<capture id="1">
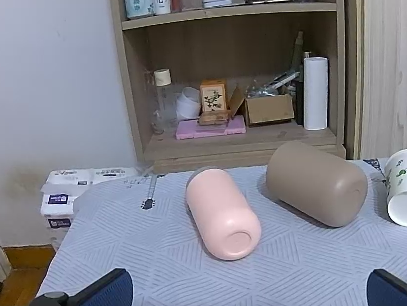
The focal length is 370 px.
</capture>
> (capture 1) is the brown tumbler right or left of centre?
Right
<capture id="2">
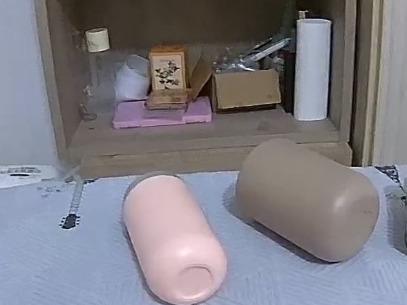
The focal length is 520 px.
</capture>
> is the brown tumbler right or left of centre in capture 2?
Right
